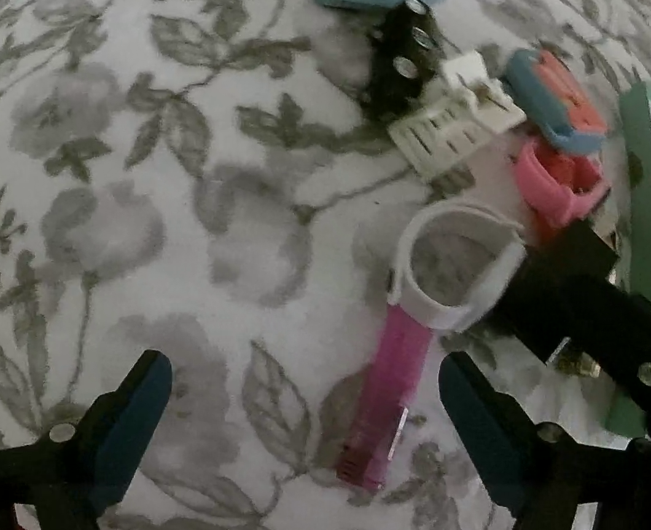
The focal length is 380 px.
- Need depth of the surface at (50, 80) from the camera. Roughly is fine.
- 15 cm
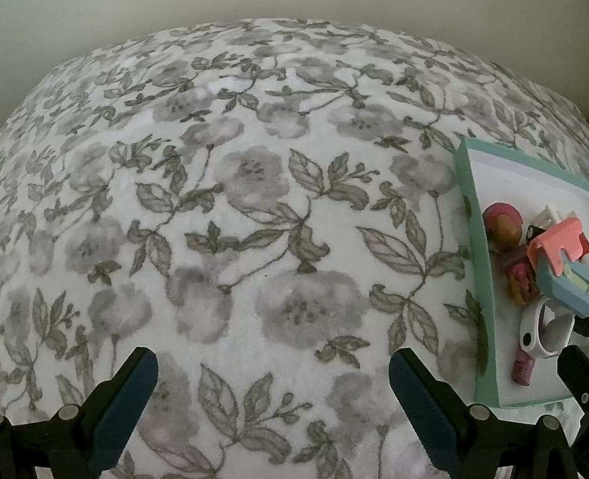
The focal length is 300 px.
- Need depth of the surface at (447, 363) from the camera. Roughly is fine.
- 17 cm
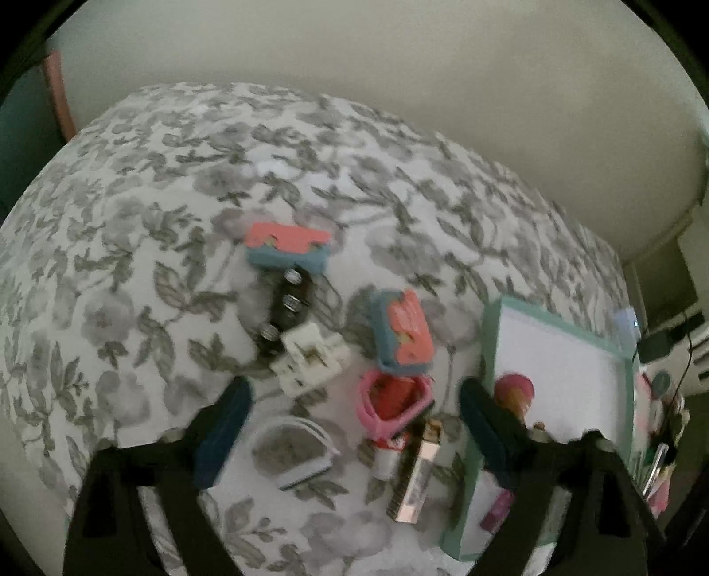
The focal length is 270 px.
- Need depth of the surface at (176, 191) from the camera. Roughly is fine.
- 23 cm
